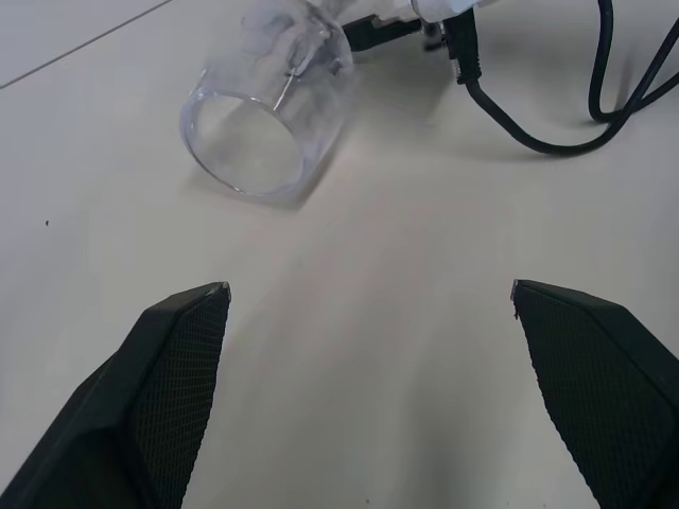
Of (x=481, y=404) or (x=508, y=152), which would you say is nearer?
(x=481, y=404)

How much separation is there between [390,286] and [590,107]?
163mm

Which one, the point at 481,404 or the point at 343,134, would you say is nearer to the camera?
the point at 481,404

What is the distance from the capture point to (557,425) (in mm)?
83

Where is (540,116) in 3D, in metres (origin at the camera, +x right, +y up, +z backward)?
(0.112, 0.079, -0.231)

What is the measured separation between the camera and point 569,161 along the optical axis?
21.5 cm

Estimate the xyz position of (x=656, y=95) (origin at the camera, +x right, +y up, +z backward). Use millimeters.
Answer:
(184, 94, -240)

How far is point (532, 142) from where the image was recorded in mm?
212

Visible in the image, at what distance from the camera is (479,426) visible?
0.142 metres

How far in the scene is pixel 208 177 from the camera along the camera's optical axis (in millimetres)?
207

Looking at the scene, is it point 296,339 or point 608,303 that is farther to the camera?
point 296,339

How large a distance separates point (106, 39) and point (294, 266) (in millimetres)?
214

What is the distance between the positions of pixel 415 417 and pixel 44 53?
0.987ft

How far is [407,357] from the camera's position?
15.7 cm

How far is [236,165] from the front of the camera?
0.693 feet

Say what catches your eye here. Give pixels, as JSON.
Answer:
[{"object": "glass", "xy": [266, 127]}]

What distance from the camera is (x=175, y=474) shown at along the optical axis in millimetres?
67
